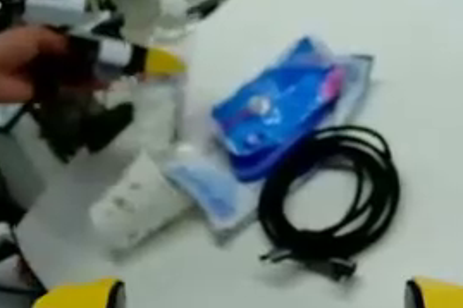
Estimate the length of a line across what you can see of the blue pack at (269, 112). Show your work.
Actual size: about 13.6 cm
Edges: (228, 152), (331, 53)
Size in pixels = sqrt((331 - 228)^2 + (152 - 53)^2) = 143 px
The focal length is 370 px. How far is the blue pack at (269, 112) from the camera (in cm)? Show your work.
Depth = focal length * actual size / size in pixels = 370 * 13.6 / 143 = 35.2 cm
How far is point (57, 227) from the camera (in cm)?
40.5
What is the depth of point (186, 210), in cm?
32.1
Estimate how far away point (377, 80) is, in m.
0.338
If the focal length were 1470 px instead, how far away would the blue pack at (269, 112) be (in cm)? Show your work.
Depth = focal length * actual size / size in pixels = 1470 * 13.6 / 143 = 139.8 cm
